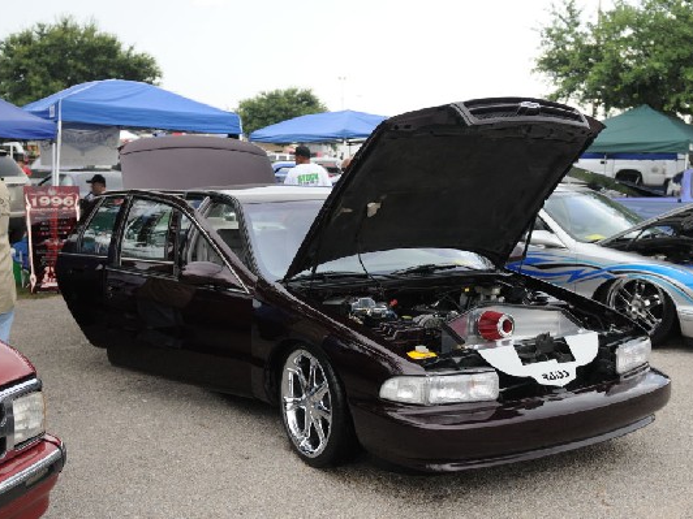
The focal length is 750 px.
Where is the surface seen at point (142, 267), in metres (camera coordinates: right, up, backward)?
(-1.38, -0.05, -5.08)

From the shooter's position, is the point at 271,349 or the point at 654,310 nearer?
the point at 271,349

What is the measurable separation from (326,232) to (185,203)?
1316 millimetres

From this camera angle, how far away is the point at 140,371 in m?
5.17

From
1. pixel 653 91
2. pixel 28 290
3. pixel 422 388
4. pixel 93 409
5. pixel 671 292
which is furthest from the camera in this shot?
pixel 653 91

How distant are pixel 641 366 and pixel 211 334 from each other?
7.96 ft

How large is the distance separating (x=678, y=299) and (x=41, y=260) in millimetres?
7430

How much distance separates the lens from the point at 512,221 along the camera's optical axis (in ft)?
16.4

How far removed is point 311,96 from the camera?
7633 cm

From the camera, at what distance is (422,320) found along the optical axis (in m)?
4.03

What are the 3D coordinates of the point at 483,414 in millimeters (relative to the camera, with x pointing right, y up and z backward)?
(605, -682, -3300)

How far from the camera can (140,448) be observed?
4205 mm

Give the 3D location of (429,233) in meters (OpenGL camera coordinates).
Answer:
(0.52, 0.17, -4.76)

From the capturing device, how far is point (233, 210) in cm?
480

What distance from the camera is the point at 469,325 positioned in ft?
12.7

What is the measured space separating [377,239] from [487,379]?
1.42 m

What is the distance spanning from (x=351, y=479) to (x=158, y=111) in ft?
30.1

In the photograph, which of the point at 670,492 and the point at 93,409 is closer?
the point at 670,492

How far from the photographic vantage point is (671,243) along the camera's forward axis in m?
7.20

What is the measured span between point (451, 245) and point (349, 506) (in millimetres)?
2091

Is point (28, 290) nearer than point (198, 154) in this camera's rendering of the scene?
No

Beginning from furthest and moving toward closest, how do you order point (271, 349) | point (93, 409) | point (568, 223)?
1. point (568, 223)
2. point (93, 409)
3. point (271, 349)

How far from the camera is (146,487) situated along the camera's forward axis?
3677 millimetres
